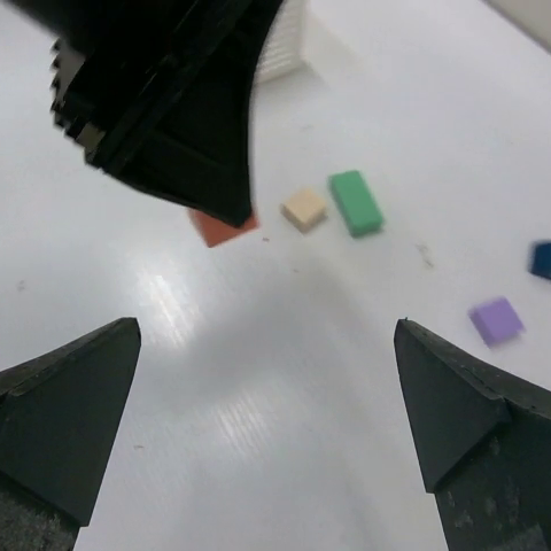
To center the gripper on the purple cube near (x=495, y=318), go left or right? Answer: Right
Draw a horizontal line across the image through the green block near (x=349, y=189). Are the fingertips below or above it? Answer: Below
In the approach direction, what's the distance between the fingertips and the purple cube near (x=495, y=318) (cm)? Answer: 12.0cm
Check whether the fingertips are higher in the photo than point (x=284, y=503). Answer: Yes
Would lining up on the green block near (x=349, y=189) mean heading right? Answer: Yes
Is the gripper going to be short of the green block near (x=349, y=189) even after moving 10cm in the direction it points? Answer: Yes
